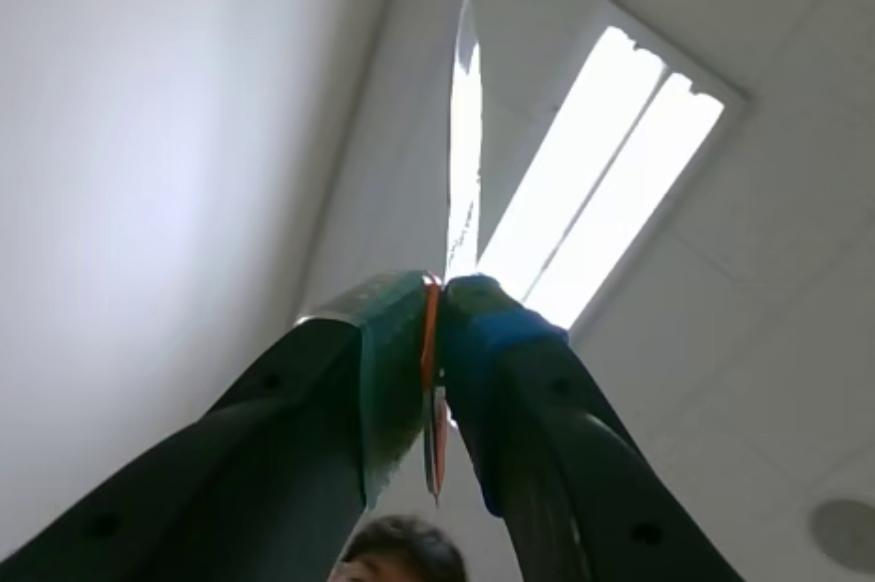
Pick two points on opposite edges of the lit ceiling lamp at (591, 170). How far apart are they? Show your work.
Real span ≈ 27.5 cm
Edges: (544, 137), (653, 214)
Span in the image = √((653 - 544)² + (214 - 137)²) = 133 px
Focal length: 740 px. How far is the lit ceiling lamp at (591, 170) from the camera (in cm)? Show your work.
Depth = focal length × real span / span in the image = 740 × 27.5 / 133 = 153.0 cm
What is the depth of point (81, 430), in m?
1.672
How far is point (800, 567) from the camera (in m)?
1.682
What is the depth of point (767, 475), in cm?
160.9
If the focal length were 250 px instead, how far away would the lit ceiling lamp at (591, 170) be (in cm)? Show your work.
Depth = focal length × real span / span in the image = 250 × 27.5 / 133 = 51.7 cm
